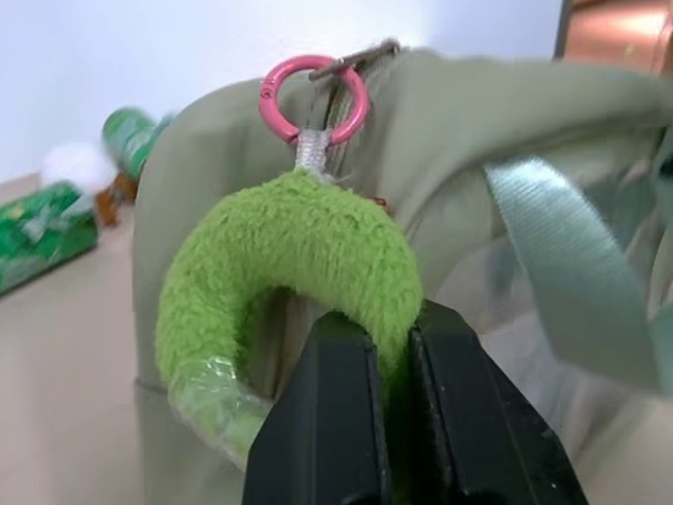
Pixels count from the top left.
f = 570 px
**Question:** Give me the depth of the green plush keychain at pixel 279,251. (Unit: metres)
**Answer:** Roughly 0.093 metres.

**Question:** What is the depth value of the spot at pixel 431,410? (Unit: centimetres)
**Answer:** Roughly 6.6 centimetres.

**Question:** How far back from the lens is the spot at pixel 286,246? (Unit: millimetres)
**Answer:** Roughly 93 millimetres.

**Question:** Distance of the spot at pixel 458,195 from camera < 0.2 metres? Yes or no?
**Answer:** Yes.

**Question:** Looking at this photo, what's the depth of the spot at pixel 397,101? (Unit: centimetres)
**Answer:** Roughly 12.1 centimetres.

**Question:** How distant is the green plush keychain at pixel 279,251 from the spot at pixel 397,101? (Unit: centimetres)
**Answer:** Roughly 4.7 centimetres.

